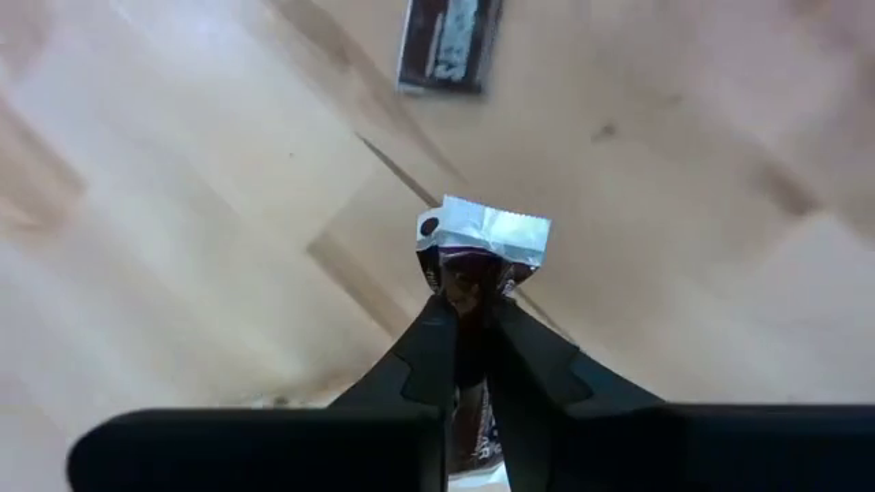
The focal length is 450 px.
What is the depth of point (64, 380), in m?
0.18
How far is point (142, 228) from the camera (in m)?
0.17
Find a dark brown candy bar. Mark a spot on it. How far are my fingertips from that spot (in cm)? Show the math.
Where the fingertips would meet: at (478, 319), depth ~ 10.9 cm
Dark brown candy bar: at (451, 28), depth ~ 14.1 cm
Forward = object depth - fingertip depth = 14.1 - 10.9 = 3.2 cm
Right of the fingertips ~ -0.5 cm
Down from the fingertips ~ -8.7 cm
Total distance = sqrt(forward**2 + right**2 + down**2) = sqrt(3.2**2 + (-0.5)**2 + (-8.7)**2) = 9.3 cm
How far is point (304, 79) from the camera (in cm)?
15.8
